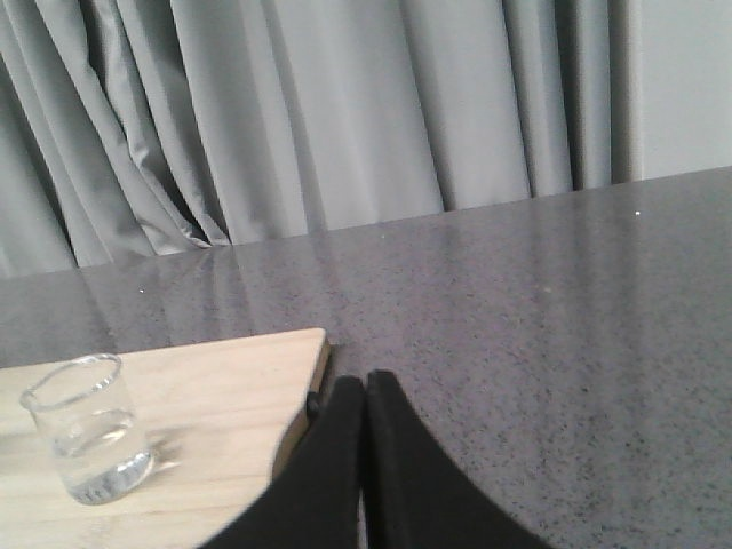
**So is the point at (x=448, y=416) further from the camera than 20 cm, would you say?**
Yes.

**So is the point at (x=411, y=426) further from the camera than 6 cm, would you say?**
Yes.

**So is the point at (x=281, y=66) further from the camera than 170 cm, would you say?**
No.

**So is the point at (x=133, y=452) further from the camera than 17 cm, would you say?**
Yes.

